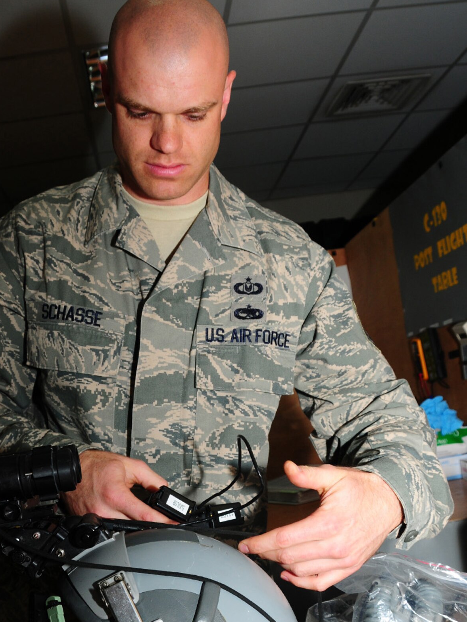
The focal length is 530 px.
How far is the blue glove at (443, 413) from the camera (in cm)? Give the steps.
Edges: (429, 398), (451, 433)
True size: about 16.1 cm
Size in pixels = sqrt((451 - 429)^2 + (433 - 398)^2) = 41 px
Distance from the camera = focal length * true size / size in pixels = 530 * 16.1 / 41 = 208.1 cm
